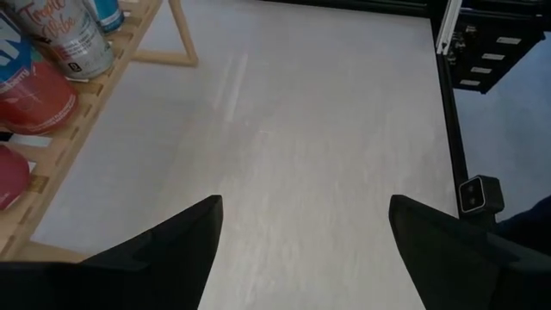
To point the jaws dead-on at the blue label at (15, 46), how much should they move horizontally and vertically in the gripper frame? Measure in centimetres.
The gripper should go 20.6 cm left and 6.3 cm up.
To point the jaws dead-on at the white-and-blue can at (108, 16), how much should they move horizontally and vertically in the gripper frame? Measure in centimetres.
You'd move 20.3 cm left and 9.9 cm up.
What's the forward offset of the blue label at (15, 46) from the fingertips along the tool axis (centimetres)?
12.4 cm along the approach axis.
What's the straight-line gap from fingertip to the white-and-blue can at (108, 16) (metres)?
My estimate: 0.336 m.
